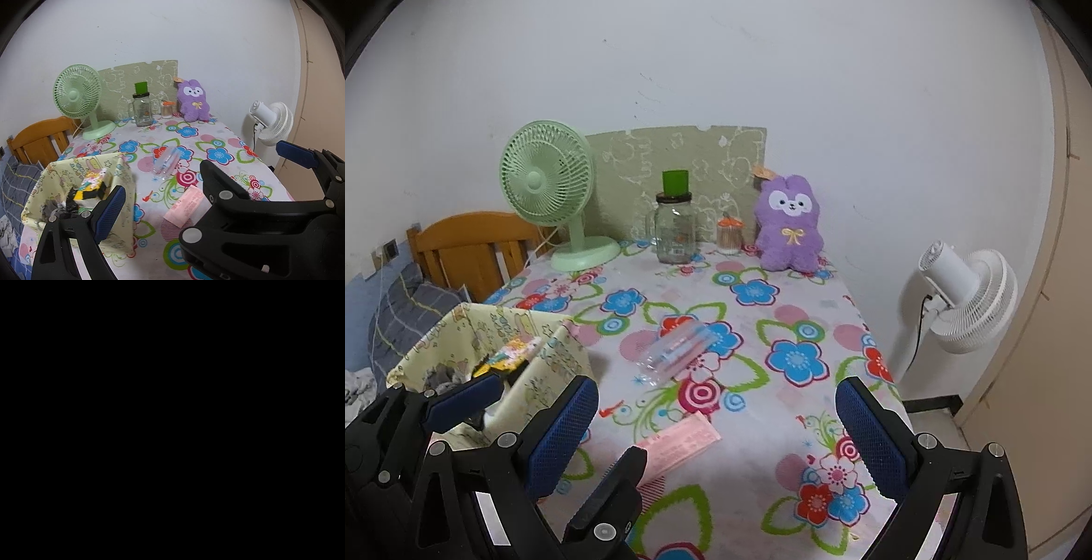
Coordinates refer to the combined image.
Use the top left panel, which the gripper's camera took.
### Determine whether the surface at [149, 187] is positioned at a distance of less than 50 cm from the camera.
yes

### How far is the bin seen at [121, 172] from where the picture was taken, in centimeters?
Roughly 19.2 cm from the viewpoint.

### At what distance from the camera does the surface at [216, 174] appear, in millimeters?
Roughly 80 mm from the viewpoint.

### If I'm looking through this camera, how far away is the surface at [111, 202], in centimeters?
Approximately 8.5 cm.

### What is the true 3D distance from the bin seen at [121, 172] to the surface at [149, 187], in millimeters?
Close to 105 mm.

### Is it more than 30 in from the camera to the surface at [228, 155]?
no

